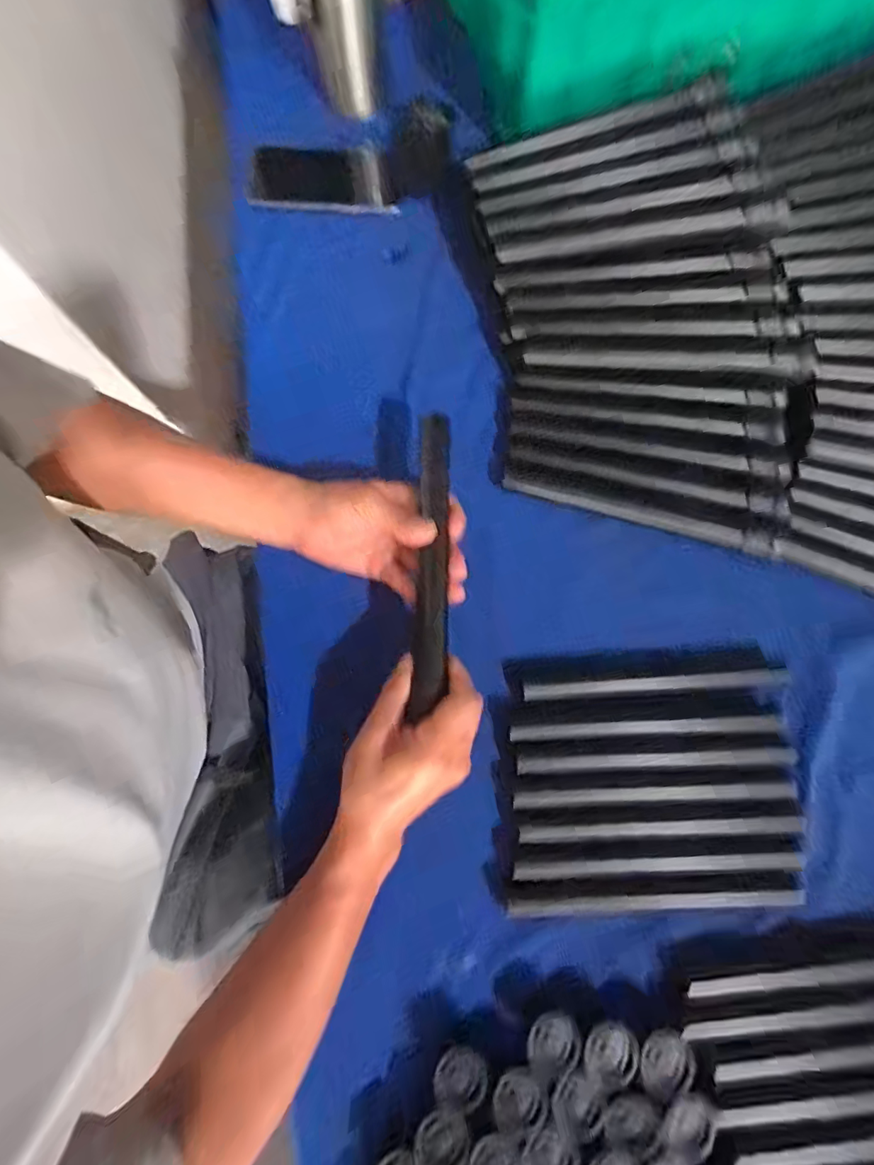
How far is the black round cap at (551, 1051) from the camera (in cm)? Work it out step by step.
Opposite edges: (554, 1011), (554, 1082)
True span ~ 5.0 cm
Apparent span = 1082 - 1011 = 71 px
Focal length ~ 490 px
Depth = focal length * true span / apparent span = 490 * 5.0 / 71 = 34.5 cm
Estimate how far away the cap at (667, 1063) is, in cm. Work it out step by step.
Opposite edges: (667, 1030), (667, 1104)
True span ~ 5.1 cm
Apparent span = 1104 - 1030 = 74 px
Depth = focal length * true span / apparent span = 490 * 5.1 / 74 = 33.8 cm
